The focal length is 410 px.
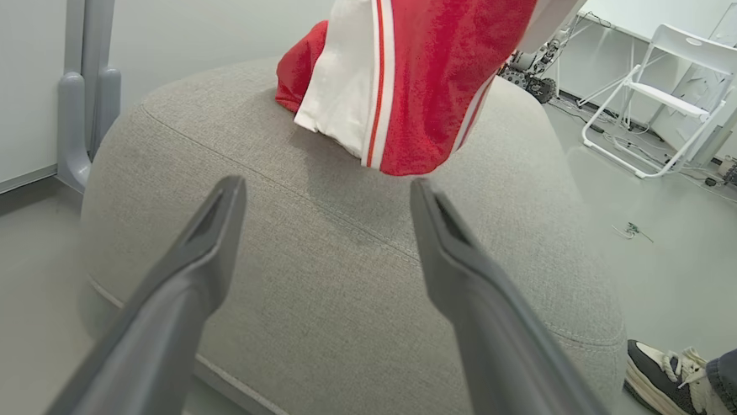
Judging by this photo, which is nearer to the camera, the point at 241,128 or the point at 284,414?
the point at 241,128

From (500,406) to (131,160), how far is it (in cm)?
39.6

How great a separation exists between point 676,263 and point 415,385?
1.60 meters

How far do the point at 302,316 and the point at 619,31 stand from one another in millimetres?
4156

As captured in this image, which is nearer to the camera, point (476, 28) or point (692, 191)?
point (476, 28)

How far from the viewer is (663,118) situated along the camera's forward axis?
11.485 feet

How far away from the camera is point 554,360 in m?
0.07

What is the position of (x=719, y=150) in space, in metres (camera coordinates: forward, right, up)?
(3.181, 2.531, 0.420)

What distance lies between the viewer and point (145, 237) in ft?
1.24

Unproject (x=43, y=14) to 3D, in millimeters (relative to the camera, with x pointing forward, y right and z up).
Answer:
(461, -424, 251)

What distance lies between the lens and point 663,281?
140.4 cm

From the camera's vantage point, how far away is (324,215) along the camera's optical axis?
1.148 feet

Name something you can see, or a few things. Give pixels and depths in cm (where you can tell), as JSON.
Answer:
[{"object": "white folding chair", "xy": [668, 89]}, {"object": "jersey", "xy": [450, 29], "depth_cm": 26.0}, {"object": "wall post", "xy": [87, 47], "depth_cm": 55.1}, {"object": "seat", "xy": [324, 274], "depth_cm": 34.5}]

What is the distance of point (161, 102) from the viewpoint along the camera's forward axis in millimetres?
388

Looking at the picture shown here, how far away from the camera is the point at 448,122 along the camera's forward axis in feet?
0.93

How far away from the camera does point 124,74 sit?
2.095 feet

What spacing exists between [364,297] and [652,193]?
239.5 cm

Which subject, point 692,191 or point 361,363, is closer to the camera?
point 361,363
